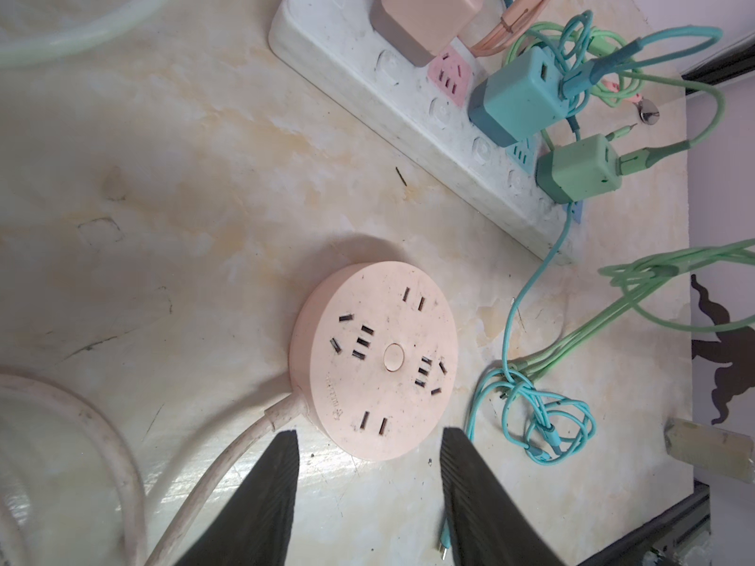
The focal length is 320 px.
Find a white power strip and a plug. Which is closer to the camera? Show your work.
White power strip: pixel (322, 38), depth: about 15.7 cm
Plug: pixel (518, 104), depth: about 19.4 cm
Comparison: 15.7 < 19.4
Answer: white power strip
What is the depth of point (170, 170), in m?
0.15
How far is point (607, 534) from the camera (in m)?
0.36
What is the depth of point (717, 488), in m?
0.58
